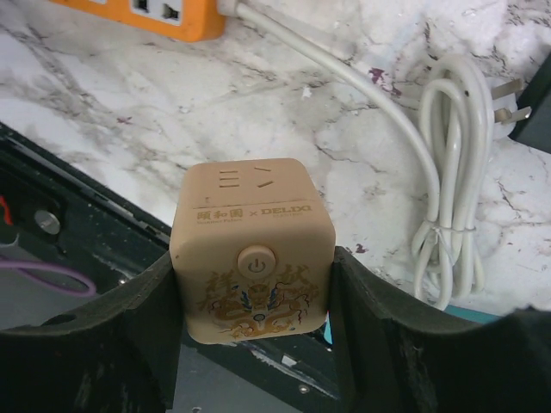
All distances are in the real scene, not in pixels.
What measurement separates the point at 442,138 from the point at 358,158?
5.7 cm

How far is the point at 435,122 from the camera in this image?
197mm

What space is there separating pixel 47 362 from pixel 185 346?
0.232 ft

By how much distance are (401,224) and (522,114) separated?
110mm

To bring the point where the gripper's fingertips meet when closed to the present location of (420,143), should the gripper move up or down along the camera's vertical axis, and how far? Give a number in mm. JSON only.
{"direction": "up", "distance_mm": 59}

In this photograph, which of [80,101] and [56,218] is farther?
[56,218]

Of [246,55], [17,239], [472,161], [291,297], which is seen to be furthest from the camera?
[17,239]

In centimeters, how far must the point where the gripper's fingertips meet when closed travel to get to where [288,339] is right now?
24.7

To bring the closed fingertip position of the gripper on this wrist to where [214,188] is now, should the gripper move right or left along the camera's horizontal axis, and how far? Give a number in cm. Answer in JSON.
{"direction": "left", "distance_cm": 1.8}

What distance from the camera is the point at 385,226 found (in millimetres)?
264

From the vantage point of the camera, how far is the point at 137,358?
0.076 meters

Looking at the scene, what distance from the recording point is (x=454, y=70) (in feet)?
0.554

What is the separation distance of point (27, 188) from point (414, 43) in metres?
0.374

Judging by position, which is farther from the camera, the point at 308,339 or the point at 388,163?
the point at 308,339

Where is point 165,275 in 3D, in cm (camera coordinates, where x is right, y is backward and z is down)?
(-3.6, -10.7, 2.1)

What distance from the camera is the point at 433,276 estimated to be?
0.881 feet

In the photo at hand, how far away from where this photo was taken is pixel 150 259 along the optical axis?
13.98 inches

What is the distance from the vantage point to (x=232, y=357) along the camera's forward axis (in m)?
0.400

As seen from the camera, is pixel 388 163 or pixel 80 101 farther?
pixel 80 101

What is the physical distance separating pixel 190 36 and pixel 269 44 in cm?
5.1

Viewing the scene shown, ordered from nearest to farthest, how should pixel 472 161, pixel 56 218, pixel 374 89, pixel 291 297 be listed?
pixel 291 297, pixel 472 161, pixel 374 89, pixel 56 218

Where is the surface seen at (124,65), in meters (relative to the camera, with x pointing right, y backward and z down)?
(-0.116, -0.253, -0.108)

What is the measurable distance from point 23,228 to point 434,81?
1.411 ft

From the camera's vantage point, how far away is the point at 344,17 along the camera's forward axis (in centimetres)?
20.1

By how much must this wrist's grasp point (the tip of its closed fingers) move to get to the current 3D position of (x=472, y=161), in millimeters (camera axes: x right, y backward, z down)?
(109, -29, -45)

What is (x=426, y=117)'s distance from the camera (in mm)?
193

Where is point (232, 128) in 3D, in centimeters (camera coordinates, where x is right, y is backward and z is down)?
(-3.4, -25.6, -6.1)
